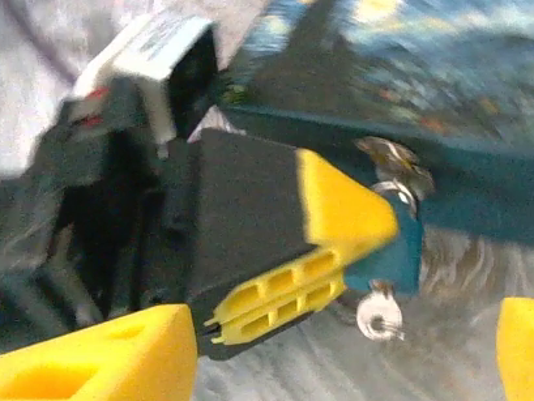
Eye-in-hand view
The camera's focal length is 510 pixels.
**Could you work out the full three-part move from my fingertips to the painted box at <507, 42> (millimetres)? Reply in plain English.**
56 millimetres to the right, 27 millimetres up and 99 millimetres forward in the gripper frame.

**Am I, at my fingertips, closer than 150 millimetres to the padlock at <406, 231>? True or false?**
True

**What advance is still needed to bring the fingertips level with the key at <376, 316> (millimetres)? Reply in plain English.**
Around 57 millimetres forward.

**Is the gripper pointing at the key at <376, 316> tightly enough, meaning within 20 millimetres? True or false?**
False

